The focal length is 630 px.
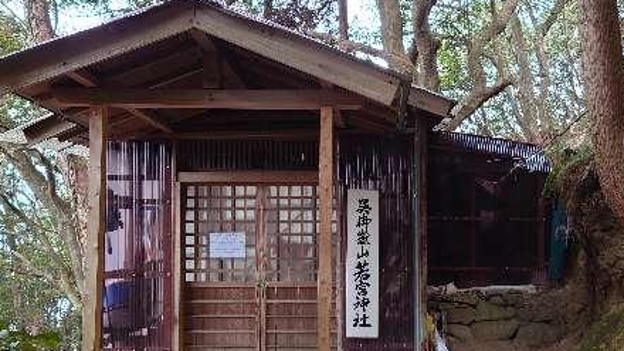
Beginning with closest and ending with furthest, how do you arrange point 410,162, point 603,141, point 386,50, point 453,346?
point 603,141 → point 410,162 → point 453,346 → point 386,50

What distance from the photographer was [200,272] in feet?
25.4

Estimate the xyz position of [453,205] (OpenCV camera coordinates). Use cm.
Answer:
(239, 50, 1056)

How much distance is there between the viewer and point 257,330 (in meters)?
7.58

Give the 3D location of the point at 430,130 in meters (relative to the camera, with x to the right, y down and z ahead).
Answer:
(1.48, -0.57, 7.86)

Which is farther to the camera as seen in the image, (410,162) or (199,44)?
(410,162)

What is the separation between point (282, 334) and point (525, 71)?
41.1 feet

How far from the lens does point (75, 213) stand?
12.6 m

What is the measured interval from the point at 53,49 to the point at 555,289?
822cm

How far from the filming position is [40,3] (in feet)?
38.1

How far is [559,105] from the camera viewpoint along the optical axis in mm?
22474

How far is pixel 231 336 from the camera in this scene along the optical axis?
25.1 feet

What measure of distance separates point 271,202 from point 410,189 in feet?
5.49

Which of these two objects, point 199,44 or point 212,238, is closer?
point 199,44

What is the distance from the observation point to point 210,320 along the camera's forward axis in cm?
768

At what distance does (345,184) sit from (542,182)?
4.66 m

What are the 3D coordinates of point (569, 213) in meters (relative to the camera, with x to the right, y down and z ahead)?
(3.83, 0.57, 9.16)

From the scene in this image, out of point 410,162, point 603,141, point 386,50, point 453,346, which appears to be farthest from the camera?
point 386,50

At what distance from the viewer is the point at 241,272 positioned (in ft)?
25.3

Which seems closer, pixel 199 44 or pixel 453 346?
pixel 199 44

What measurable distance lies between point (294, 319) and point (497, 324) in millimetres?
3704

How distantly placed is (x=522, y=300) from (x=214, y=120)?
561 centimetres

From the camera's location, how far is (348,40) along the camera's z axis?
12333 mm
